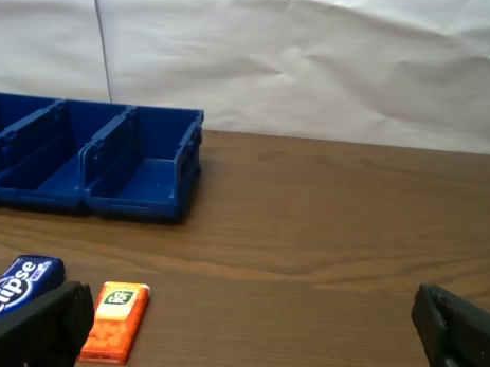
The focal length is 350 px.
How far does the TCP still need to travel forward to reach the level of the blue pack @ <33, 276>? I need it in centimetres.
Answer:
Around 12.8 cm
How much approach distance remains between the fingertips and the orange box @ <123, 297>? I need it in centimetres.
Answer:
Around 11.9 cm
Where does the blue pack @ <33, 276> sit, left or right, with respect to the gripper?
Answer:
Left
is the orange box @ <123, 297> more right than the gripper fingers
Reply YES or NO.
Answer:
NO
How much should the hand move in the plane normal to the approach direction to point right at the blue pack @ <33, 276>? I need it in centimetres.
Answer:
18.0 cm to the left, 12.3 cm down
